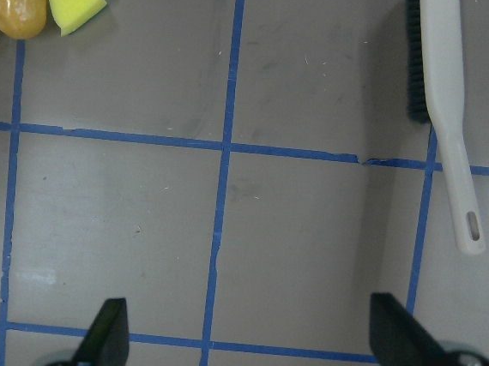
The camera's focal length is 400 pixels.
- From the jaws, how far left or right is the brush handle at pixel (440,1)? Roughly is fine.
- 0.21 m right
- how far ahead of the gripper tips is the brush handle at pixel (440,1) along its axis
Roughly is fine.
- 0.26 m
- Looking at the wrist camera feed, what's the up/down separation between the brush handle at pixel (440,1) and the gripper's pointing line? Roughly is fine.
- 0.19 m up
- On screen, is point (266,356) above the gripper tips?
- no
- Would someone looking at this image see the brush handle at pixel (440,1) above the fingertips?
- yes
